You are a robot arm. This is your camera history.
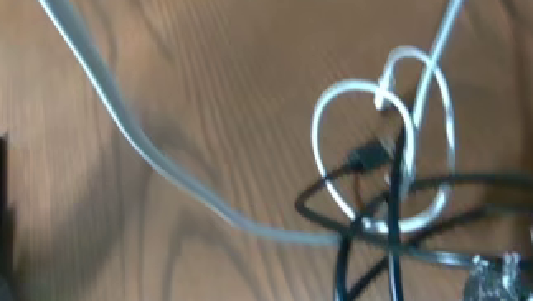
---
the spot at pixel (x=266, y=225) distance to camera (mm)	320
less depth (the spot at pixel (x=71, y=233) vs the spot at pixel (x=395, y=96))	spot at pixel (x=395, y=96)
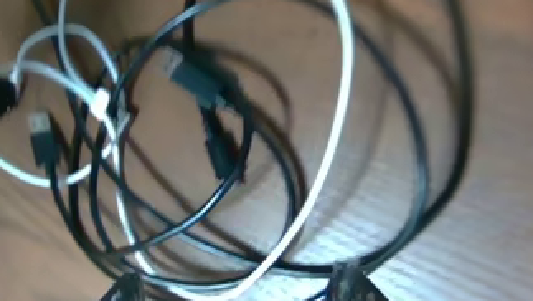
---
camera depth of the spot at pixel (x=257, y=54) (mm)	253
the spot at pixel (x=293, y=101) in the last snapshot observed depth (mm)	245
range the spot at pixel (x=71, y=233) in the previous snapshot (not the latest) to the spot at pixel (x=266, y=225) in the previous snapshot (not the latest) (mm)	175
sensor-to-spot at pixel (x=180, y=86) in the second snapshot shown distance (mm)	273
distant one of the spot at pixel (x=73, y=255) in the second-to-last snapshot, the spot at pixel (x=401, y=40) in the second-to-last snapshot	spot at pixel (x=73, y=255) in the second-to-last snapshot
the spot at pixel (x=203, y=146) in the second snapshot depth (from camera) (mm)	267
